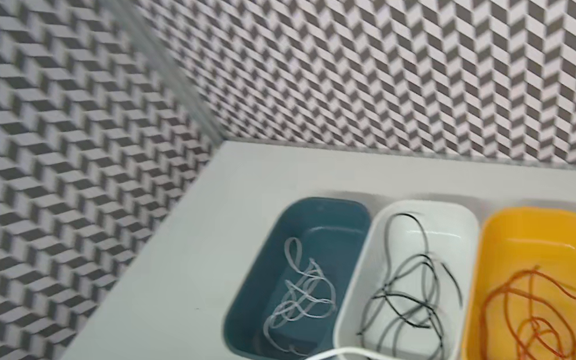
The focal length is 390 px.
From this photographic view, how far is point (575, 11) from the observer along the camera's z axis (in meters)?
0.403

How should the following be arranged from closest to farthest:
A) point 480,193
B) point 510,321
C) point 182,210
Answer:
point 510,321 < point 480,193 < point 182,210

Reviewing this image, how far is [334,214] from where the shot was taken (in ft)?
2.263

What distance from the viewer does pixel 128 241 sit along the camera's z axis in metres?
0.895

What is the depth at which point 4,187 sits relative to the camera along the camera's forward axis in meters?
0.764

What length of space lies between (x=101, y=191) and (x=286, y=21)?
0.448 meters

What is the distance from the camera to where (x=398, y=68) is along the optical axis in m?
0.617

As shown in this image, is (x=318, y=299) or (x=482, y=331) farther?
(x=318, y=299)

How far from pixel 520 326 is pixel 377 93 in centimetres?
42.3

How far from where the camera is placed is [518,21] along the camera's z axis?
1.485 ft

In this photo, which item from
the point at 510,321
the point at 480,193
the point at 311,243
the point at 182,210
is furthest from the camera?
the point at 182,210

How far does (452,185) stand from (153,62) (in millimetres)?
626

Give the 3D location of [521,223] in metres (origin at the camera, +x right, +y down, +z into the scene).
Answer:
(0.340, 0.061, 0.508)

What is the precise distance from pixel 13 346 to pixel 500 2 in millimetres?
873

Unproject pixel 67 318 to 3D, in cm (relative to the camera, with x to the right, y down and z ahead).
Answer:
(-34.8, 22.2, 82.8)

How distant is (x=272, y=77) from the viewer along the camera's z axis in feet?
2.578

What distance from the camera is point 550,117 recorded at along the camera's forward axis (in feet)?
1.691

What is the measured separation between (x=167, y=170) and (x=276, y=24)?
40.2cm

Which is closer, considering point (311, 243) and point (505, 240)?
point (505, 240)

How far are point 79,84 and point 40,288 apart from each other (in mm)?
320

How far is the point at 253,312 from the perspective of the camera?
25.66 inches

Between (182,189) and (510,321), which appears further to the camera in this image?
(182,189)

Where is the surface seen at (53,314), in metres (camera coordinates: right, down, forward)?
(-0.360, 0.210, 0.813)
